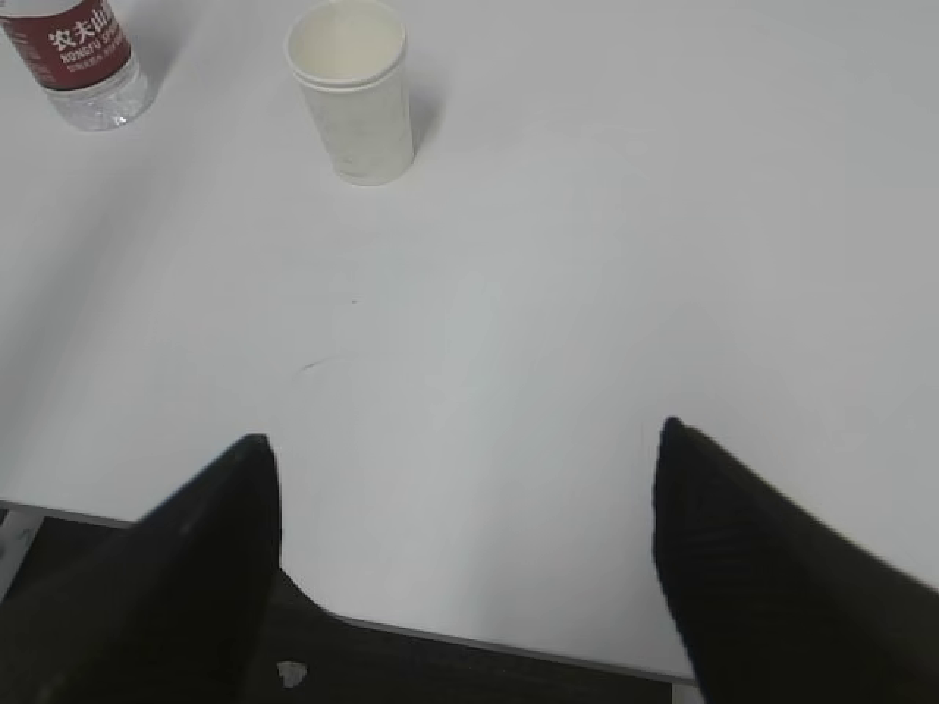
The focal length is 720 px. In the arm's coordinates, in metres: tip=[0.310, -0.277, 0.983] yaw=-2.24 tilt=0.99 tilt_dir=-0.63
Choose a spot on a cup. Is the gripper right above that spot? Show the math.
Cup: pixel (351, 93)
Going straight down, the gripper lands at: (489, 661)
Offset right in the picture ~ -0.066 m
Offset up in the picture ~ 0.273 m
Picture right, in the arm's axes = (cos(yaw), sin(yaw)) = (cos(-2.24), sin(-2.24)) = (-0.620, -0.784)
Picture up, in the arm's axes = (-sin(yaw), cos(yaw)) = (0.784, -0.620)
Move = offset right * picture right + offset up * picture up = -0.066 * (-0.620, -0.784) + 0.273 * (0.784, -0.620) = (0.255, -0.118) m
Target = tip + move = (0.310, -0.277) + (0.255, -0.118) = (0.565, -0.395) m
Length of the move = sqrt(0.255**2 + (-0.118)**2) = 0.281 m
Lined up (within 0.02 m)? 0.281 >= 0.02, so no
